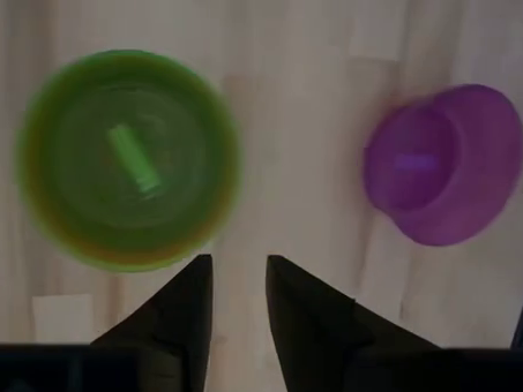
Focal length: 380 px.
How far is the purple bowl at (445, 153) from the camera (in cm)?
29.4
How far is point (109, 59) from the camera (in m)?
0.213
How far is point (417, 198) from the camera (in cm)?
31.1
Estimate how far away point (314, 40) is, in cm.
25.7
